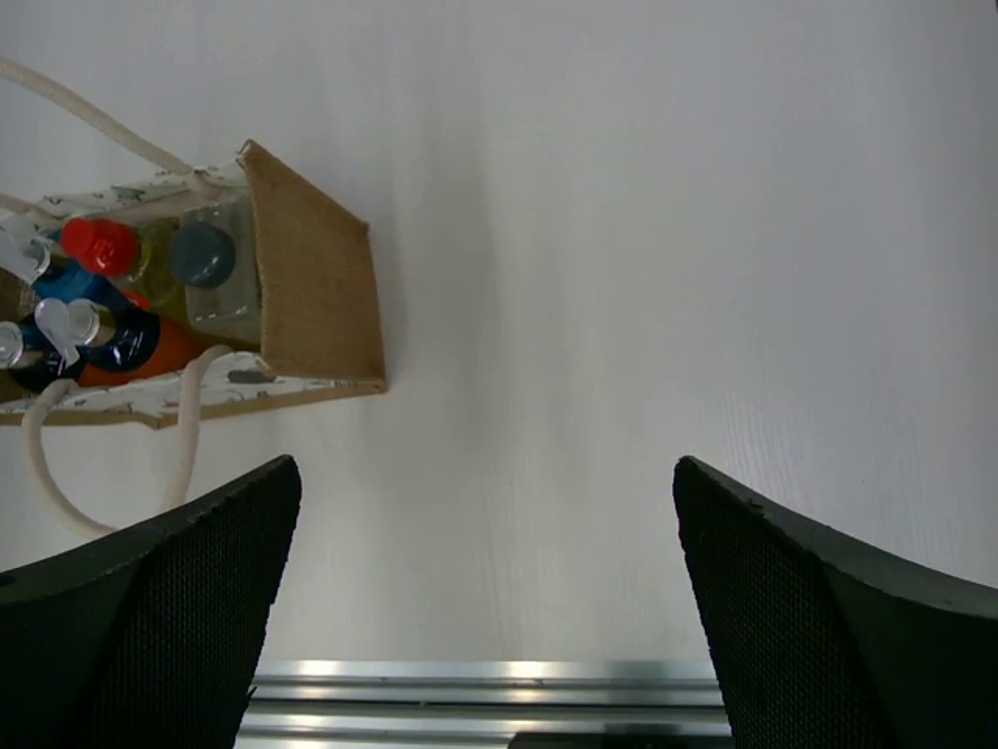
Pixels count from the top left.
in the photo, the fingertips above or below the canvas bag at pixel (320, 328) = below
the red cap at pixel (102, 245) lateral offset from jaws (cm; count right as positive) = -20
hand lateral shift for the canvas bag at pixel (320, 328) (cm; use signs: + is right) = -11
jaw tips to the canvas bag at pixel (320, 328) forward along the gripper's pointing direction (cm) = 20
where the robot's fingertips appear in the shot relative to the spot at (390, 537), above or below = above
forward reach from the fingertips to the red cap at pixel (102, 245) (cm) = 17
